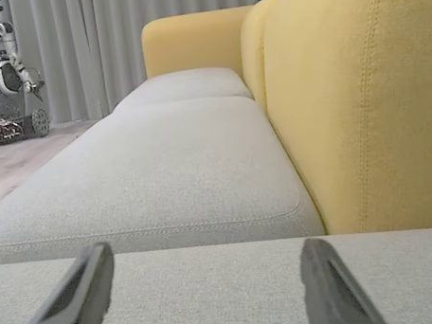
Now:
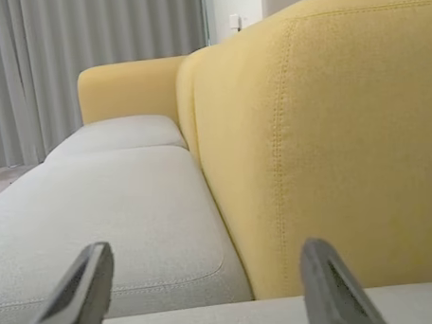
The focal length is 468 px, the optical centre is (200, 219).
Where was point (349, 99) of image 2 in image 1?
out of view
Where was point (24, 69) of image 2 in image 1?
[89, 23]
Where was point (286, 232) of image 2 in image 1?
[369, 170]
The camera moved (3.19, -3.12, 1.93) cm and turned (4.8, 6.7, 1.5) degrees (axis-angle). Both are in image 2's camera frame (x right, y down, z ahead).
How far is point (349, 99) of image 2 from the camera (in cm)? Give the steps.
In image 1: out of view, so can't triangulate
Estimated depth ≈ 51.5 cm
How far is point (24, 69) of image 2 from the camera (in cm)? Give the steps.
In image 1: (89, 23)
Lens distortion: small
Corrected for the turn = (89, 23) rotated by (-4.8, -6.7, -1.5) degrees = (29, 65)
Parallax in x = 29 - 24 = 5 px, too small to triangulate
Estimated depth ≈ 353.1 cm
